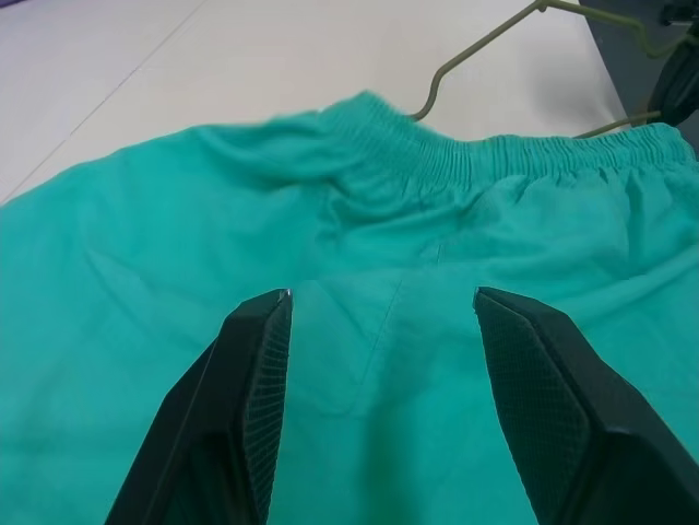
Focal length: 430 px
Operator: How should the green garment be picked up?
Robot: Pinch a fold of fabric and lift gently
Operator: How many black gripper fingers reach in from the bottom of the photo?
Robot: There are two black gripper fingers.
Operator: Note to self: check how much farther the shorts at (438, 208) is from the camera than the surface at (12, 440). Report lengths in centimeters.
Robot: 5.3 cm
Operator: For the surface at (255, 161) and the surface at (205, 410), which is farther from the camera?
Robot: the surface at (255, 161)
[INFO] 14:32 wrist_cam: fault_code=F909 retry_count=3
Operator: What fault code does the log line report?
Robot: The log line reports fault code F909.
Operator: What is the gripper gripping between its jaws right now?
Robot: Nothing, the jaws are open
